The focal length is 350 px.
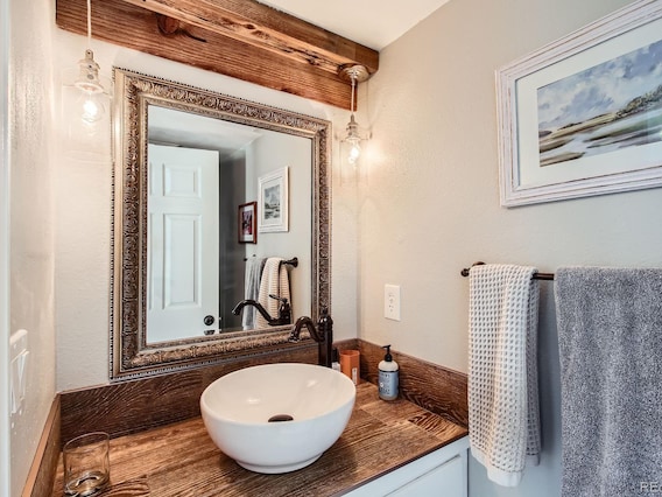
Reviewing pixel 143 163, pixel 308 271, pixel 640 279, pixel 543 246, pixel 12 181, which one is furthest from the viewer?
pixel 308 271

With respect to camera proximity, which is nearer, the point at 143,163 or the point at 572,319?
the point at 572,319

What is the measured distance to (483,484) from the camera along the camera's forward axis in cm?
101

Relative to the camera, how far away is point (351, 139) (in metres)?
1.35

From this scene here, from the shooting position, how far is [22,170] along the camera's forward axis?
576 millimetres

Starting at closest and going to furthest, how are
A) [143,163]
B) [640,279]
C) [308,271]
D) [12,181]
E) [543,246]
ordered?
[12,181], [640,279], [543,246], [143,163], [308,271]

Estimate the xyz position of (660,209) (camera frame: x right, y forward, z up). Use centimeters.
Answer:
(67, 69, 8)

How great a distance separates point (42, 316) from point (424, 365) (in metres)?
1.03

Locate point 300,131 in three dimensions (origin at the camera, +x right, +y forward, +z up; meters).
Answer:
(-0.12, 1.33, 0.44)

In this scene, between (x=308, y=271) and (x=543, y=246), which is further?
(x=308, y=271)

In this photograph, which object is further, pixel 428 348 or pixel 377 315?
pixel 377 315

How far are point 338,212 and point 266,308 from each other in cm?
47

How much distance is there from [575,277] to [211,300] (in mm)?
1015

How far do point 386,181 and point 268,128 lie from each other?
18.7 inches

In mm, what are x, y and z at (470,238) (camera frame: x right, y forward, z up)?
(420, 1044, 30)

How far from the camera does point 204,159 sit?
1.15 meters

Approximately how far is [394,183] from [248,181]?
53 cm

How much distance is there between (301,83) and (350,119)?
9.5 inches

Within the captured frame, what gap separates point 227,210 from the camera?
1185 millimetres

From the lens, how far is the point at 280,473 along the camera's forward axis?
820mm

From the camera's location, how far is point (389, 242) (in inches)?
52.3

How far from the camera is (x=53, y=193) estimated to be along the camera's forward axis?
914 millimetres

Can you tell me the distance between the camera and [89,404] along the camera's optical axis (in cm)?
96
